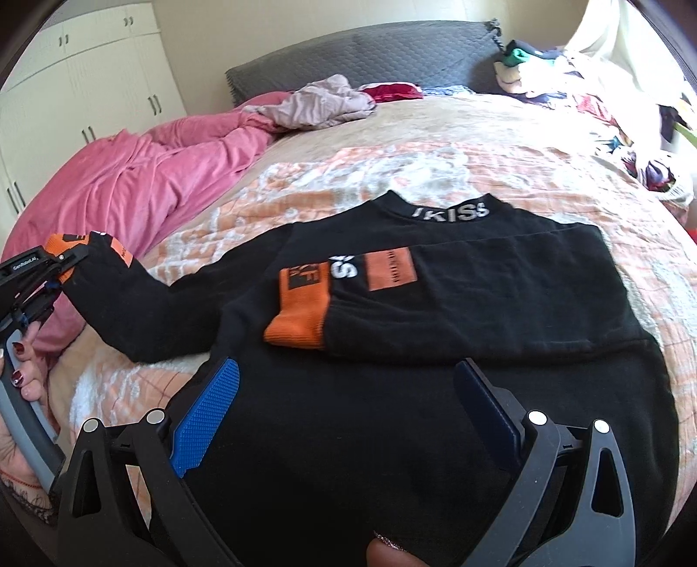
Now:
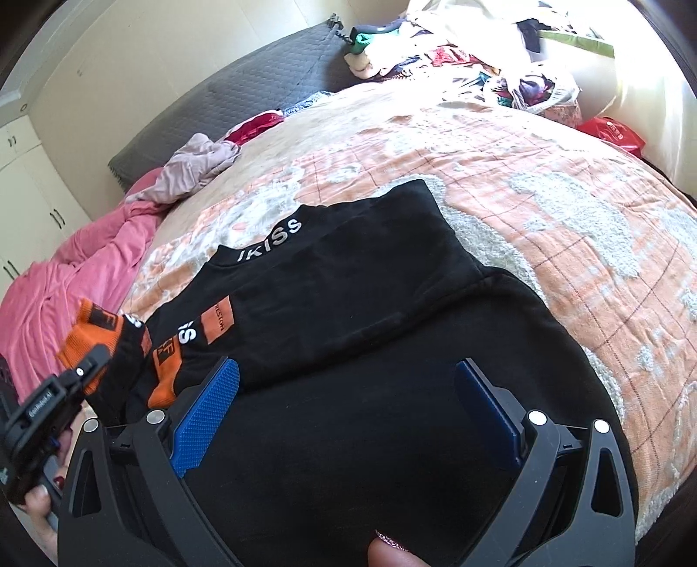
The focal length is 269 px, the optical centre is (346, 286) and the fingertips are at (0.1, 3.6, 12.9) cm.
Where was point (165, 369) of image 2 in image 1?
[298, 297]
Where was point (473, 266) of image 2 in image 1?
[638, 326]
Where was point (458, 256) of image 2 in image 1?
[629, 312]
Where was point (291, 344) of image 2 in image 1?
[494, 331]
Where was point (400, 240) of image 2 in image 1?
[589, 276]
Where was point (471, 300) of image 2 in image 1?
[630, 351]
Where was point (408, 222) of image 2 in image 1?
[593, 262]
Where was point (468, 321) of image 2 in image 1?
[629, 367]
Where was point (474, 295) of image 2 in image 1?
[634, 349]
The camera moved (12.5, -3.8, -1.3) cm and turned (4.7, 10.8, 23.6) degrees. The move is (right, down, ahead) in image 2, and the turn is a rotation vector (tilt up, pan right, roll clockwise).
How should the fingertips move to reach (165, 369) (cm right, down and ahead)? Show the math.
Match in image 1: (298, 297)
Lens distortion: too large to triangulate
Depth ~ 23.3 cm
Right of the camera ~ -19.7 cm
Down from the camera ~ 9.0 cm
From the fingertips = (right, down, depth) - fingertips = (-19.7, 9.0, 23.3) - (0.1, 3.6, 12.9) = (-19.8, 5.4, 10.4) cm
Between the fingers? no
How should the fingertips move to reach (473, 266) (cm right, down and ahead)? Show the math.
Match in image 1: (638, 326)
Lens distortion: too large to triangulate
Depth ~ 17.4 cm
Right of the camera ~ 9.0 cm
Down from the camera ~ -1.4 cm
From the fingertips = (right, down, depth) - fingertips = (9.0, -1.4, 17.4) - (0.1, 3.6, 12.9) = (8.9, -5.0, 4.5) cm
Between the fingers? no
